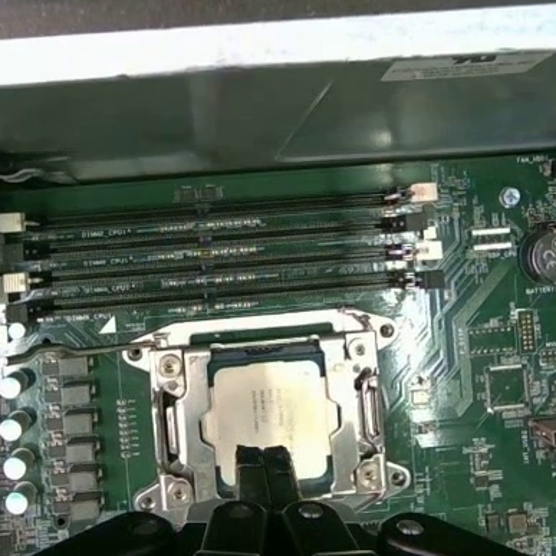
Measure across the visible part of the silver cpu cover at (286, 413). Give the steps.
True span: about 8.4 cm
Opposite edges: (153, 424), (384, 406)
Span in the image = sqrt((384 - 153)^2 + (424 - 406)^2) = 232 px
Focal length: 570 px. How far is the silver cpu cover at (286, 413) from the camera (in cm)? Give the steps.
Distance = focal length * true span / span in the image = 570 * 8.4 / 232 = 20.6 cm
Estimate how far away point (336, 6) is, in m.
0.064
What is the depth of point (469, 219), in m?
0.217
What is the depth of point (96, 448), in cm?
20.7
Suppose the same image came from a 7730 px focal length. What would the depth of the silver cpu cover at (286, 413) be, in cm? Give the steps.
Distance = focal length * true span / span in the image = 7730 * 8.4 / 232 = 279.9 cm
